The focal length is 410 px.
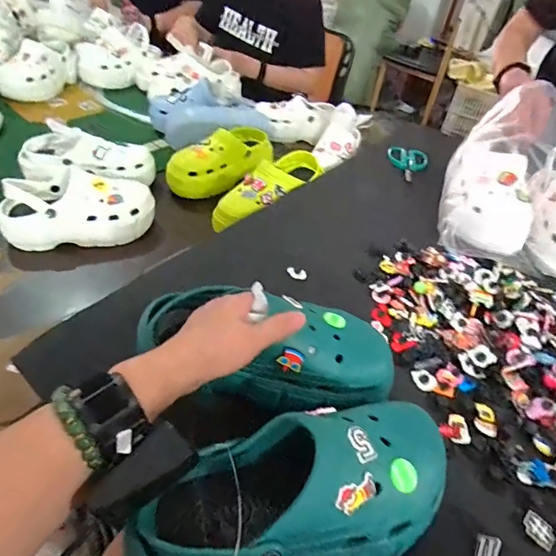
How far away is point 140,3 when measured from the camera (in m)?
1.57

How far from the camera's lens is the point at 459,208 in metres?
0.65

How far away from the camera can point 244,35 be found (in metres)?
1.33

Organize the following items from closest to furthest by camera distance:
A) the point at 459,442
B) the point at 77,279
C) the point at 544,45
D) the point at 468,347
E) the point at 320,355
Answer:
the point at 320,355
the point at 459,442
the point at 468,347
the point at 77,279
the point at 544,45

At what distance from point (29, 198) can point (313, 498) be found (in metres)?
0.67

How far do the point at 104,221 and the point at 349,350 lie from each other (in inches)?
20.12

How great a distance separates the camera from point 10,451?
0.27 meters

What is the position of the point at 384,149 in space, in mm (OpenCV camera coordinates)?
(241, -291, 927)

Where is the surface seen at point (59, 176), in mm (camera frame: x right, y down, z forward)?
(-379, -176, 711)

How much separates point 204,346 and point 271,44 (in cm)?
128.0

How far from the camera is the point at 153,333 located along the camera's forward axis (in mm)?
405

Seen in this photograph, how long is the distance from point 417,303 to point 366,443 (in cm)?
29.5

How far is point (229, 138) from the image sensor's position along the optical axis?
862 mm

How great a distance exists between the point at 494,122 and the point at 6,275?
0.86 meters

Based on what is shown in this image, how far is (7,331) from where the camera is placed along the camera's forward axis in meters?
0.63

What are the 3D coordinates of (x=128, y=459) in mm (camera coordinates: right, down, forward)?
(-101, 123, 279)

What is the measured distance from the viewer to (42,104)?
41.86 inches

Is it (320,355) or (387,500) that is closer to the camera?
(387,500)

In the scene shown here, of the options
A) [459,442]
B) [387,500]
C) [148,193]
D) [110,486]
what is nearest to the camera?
[110,486]

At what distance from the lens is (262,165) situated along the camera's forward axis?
30.89 inches

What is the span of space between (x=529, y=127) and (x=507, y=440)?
1.719 ft

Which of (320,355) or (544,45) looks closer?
(320,355)

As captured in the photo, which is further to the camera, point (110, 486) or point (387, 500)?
point (387, 500)
